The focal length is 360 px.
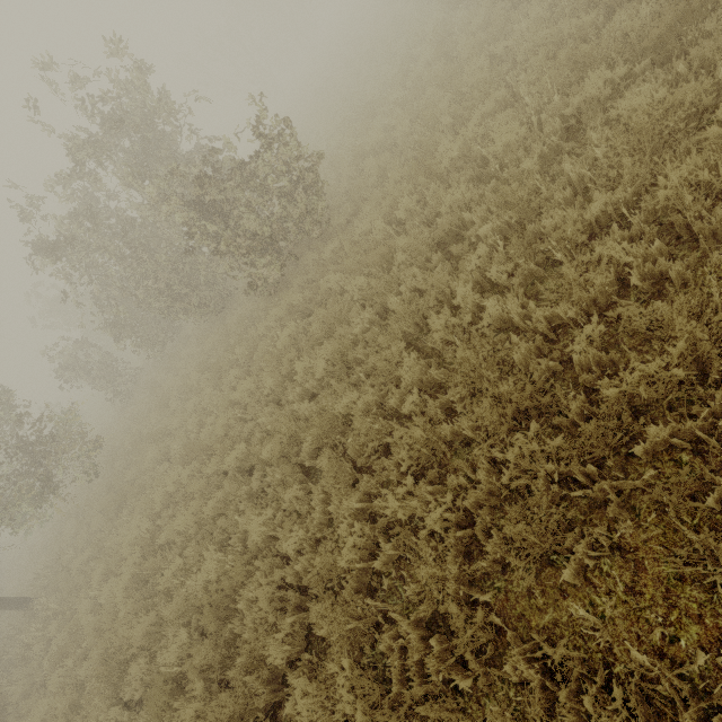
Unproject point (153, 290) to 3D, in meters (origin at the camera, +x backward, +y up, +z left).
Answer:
(-13.20, 2.58, 7.57)

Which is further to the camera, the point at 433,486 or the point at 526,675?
the point at 433,486

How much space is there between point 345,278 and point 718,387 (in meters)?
6.35

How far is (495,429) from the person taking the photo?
371cm

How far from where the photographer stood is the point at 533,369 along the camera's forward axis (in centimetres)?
386

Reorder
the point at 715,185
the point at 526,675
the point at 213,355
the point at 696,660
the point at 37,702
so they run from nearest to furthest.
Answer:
the point at 696,660 → the point at 526,675 → the point at 715,185 → the point at 37,702 → the point at 213,355

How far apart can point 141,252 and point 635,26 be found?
13420 mm

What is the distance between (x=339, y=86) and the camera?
21.0 metres

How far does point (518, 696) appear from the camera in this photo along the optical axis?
112 inches

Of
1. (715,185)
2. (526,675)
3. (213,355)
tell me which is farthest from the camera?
(213,355)

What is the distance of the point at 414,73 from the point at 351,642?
1359cm

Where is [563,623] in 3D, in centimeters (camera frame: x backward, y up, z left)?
(-287, -208, -161)

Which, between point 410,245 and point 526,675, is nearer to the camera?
point 526,675

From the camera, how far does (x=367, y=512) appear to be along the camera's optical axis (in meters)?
4.73

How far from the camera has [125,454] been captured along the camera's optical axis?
45.4 ft

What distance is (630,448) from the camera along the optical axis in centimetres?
311

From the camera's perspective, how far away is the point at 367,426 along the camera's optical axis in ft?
15.5

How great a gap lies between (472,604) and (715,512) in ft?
6.82

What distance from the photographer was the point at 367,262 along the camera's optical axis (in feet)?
22.6

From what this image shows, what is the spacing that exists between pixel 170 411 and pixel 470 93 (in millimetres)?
12808

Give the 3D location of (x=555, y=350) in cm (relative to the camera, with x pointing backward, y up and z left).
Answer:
(-403, 12, -217)

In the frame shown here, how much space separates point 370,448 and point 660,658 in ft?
10.3

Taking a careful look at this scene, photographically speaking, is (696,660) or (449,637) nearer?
(696,660)
